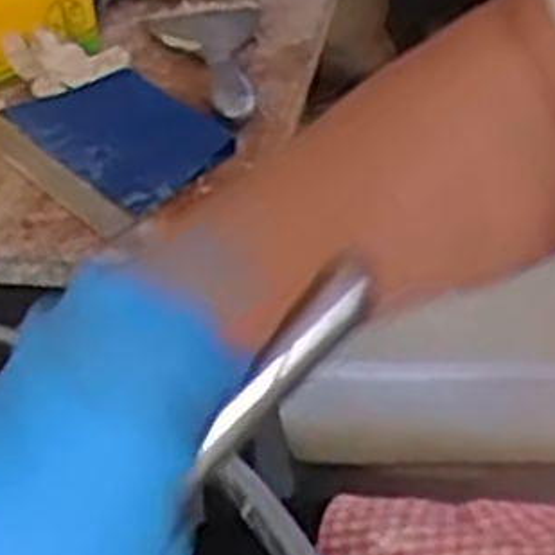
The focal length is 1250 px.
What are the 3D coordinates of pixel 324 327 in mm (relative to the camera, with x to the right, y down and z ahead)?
(14, 14, 365)

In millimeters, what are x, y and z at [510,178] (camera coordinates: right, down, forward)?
(77, -32, 409)

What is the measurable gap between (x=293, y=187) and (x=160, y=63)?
0.610 metres

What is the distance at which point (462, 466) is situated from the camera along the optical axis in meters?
0.923

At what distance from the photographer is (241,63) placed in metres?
0.936

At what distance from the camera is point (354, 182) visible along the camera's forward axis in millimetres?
383

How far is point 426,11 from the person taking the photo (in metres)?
1.984

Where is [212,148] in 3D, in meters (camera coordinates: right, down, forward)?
(-0.043, -0.086, 0.826)

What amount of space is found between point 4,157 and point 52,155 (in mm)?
35

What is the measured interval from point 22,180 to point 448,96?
0.471 m

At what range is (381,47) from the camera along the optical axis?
1.952 meters

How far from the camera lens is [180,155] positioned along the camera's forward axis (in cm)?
81.7

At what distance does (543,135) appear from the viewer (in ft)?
1.362

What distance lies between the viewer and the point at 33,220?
78.6 cm

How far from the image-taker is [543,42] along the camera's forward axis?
412mm
